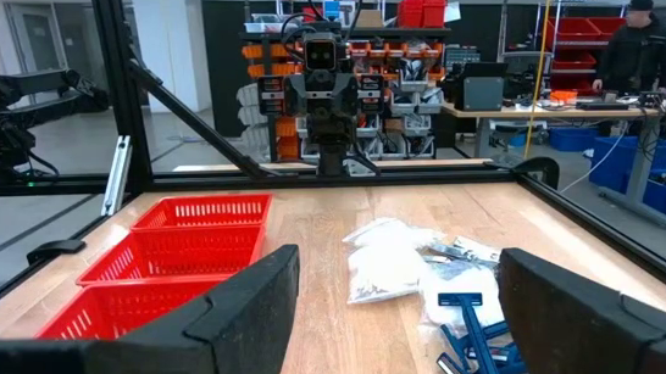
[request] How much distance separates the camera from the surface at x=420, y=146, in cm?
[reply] Roughly 241.3 cm from the viewpoint.
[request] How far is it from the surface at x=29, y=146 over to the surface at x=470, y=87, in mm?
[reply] Approximately 2035 mm.
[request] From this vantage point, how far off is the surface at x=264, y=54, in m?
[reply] Its depth is about 2.667 m.
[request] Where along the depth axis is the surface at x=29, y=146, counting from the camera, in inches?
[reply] Around 29.3 in.
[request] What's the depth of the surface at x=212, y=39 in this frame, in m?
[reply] It's roughly 4.270 m from the lens.
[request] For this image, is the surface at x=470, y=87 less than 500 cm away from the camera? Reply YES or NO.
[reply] YES
